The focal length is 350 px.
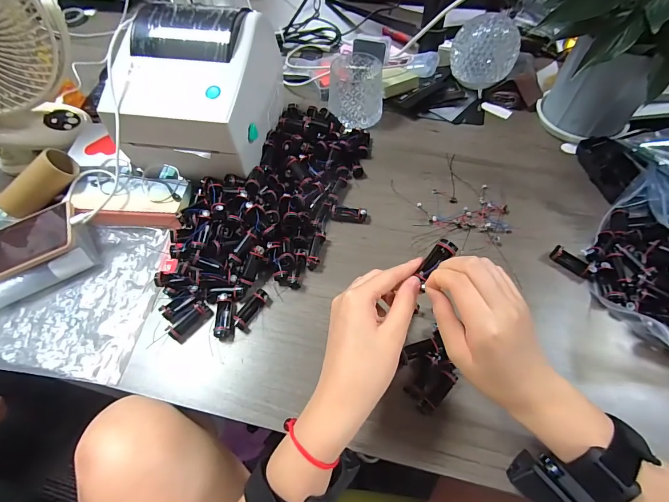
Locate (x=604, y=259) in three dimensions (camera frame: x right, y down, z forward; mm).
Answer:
(319, 10, 411)

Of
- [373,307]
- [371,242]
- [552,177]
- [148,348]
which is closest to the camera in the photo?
[373,307]

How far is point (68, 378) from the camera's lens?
0.372 m

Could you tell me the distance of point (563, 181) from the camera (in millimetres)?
491

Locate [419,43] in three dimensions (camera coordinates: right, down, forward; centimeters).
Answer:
(15.6, -37.9, 63.5)

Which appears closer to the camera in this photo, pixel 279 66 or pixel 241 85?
pixel 241 85

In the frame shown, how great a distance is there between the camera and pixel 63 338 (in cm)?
39.3

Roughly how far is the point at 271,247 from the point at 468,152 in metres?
0.333

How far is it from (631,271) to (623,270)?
16 millimetres

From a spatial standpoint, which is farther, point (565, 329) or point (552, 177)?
point (552, 177)

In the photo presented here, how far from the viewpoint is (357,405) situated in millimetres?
244

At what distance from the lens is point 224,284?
16.08 inches

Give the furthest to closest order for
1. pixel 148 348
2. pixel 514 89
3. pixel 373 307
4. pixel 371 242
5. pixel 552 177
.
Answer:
pixel 514 89 > pixel 552 177 > pixel 371 242 > pixel 148 348 > pixel 373 307

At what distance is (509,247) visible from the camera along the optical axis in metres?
0.438

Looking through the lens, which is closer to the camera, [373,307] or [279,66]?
[373,307]

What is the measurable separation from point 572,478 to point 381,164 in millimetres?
416

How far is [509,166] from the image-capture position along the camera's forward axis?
1.678 ft

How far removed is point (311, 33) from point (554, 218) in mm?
595

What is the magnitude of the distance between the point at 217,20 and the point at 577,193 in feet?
1.695

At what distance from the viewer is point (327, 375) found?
256mm

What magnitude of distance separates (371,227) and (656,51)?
0.388 m

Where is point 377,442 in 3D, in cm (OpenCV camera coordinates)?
(4.1, 18.4, 33.3)

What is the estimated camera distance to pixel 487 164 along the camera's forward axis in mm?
515
